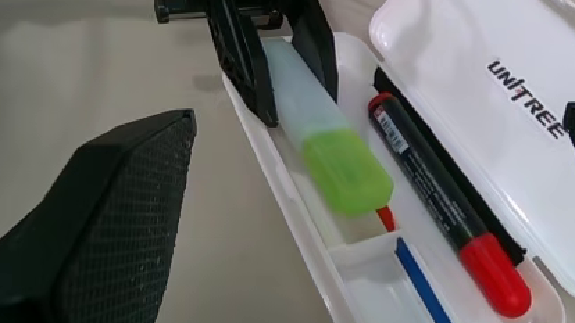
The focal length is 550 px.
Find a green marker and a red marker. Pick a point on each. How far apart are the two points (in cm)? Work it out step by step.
Green marker: at (350, 179), depth ~ 24.1 cm
Red marker: at (479, 251), depth ~ 23.5 cm
Difference across the image ~ 6.3 cm
Depth difference = 24.1 - 23.5 = 0.6 cm
Straight-line distance = sqrt(difference across the image**2 + depth difference**2) = sqrt(6.3**2 + 0.6**2) = 6.3 cm
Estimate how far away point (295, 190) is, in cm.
24.2
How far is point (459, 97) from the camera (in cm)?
29.4
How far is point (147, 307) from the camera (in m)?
0.08
